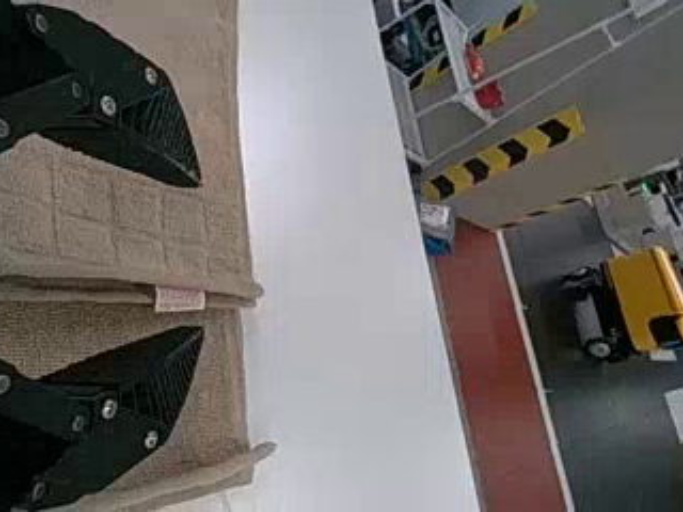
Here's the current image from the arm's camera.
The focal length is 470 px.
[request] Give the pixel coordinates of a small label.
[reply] (180,299)
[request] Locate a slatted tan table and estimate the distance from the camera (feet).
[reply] I can't find the slatted tan table in this picture.
